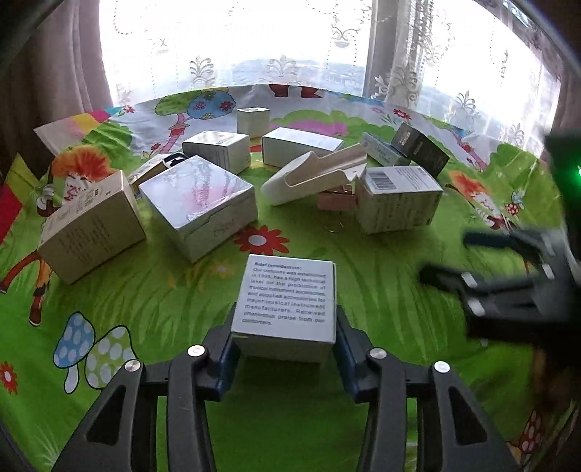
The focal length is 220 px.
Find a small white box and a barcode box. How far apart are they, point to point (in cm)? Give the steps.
Small white box: at (287, 301), depth ≈ 9.1 cm
Barcode box: at (399, 198), depth ≈ 15.0 cm
Offset in the image plane ≈ 10.4 cm
Depth offset = 15.0 - 9.1 = 5.9 cm
Total distance = sqrt(offset in the image plane^2 + depth offset^2) = sqrt(10.4^2 + 5.9^2) = 12.0 cm
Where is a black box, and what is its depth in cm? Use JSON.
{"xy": [421, 149], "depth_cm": 22.0}
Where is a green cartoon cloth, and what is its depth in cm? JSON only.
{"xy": [381, 276], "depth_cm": 14.8}
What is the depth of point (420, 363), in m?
0.105
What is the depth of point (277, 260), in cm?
10.3
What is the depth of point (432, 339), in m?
0.115
